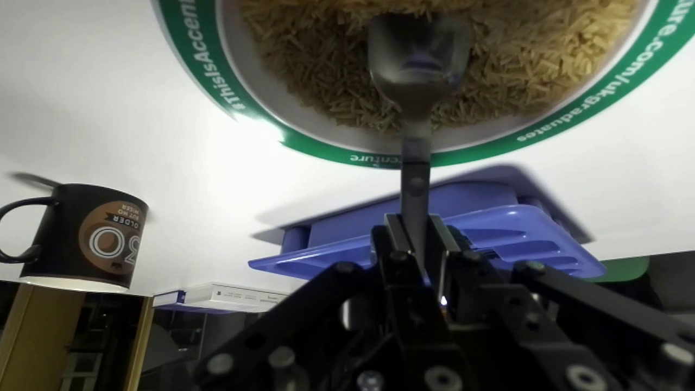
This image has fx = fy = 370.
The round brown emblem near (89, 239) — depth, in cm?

About 34.8 cm.

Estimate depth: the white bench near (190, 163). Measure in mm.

The depth is 310 mm.

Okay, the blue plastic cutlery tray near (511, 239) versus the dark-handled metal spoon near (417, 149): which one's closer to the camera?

That's the dark-handled metal spoon.

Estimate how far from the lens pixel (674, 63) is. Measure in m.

I'd estimate 0.187 m.

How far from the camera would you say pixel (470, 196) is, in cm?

I'd say 31.6 cm.

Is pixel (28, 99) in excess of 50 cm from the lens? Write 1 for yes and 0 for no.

0

